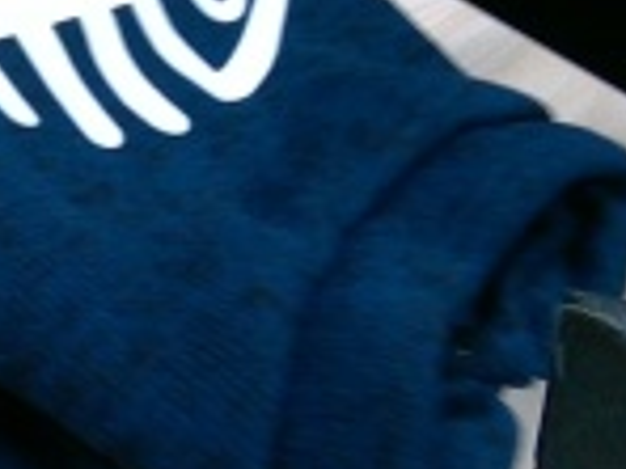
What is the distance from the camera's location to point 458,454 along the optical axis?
0.562 feet

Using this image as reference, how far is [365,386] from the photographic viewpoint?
0.464 feet

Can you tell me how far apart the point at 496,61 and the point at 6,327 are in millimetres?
293

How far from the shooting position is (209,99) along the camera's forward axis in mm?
218

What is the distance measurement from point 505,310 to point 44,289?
0.111m

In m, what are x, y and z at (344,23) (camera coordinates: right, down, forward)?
(0.007, -0.059, 0.267)

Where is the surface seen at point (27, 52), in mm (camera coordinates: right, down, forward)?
(-59, -38, 185)

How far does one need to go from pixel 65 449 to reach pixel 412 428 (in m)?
0.059

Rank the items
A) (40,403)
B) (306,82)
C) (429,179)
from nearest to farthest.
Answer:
(40,403)
(429,179)
(306,82)

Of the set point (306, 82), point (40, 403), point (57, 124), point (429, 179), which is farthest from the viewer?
point (306, 82)

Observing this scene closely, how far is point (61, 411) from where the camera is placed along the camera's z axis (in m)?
0.130

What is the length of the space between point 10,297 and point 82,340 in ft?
0.041

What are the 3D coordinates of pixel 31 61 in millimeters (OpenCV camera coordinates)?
(-58, -36, 184)

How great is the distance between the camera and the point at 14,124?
0.167 m

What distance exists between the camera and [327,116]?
22.0 centimetres

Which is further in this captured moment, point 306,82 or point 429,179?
point 306,82

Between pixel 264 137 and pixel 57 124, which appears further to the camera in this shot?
pixel 264 137

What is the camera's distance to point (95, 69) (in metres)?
0.197

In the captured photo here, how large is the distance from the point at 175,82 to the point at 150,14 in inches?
0.74

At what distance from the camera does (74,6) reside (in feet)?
0.655

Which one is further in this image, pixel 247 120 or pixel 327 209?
pixel 247 120

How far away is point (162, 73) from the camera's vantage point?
0.214 metres

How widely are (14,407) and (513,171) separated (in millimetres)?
121
